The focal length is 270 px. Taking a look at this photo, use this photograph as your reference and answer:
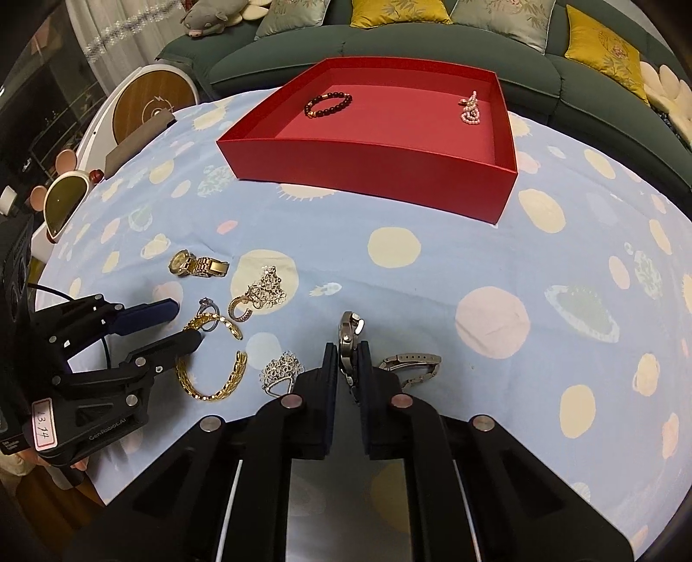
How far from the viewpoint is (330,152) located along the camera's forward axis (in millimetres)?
171

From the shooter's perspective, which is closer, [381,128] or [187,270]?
[187,270]

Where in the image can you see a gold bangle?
(212, 389)

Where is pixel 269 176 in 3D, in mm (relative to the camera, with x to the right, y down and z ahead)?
(-69, -93, 220)

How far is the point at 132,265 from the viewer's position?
8.43 inches

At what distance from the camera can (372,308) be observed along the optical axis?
15.5 cm

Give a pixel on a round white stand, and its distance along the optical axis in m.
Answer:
[147,108], 0.720 m

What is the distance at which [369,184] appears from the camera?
187 millimetres

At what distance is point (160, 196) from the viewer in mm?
266

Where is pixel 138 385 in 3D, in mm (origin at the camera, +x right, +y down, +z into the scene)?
(-110, 56, 101)

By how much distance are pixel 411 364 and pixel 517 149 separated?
23.7 centimetres

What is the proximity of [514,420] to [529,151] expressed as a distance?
251 millimetres

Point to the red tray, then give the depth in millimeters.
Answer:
(368, 164), 169 millimeters

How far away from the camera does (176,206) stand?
0.244m

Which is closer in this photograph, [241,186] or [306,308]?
[306,308]

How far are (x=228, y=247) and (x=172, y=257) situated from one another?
0.055m

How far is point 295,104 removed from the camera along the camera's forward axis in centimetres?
27.4

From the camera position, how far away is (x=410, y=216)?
18.3cm

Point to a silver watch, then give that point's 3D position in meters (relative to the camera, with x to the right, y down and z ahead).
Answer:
(348, 341), at (0.001, 0.027, 0.115)

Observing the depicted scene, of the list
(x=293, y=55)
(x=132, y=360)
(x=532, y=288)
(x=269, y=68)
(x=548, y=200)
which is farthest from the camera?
(x=269, y=68)

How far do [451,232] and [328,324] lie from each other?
103mm
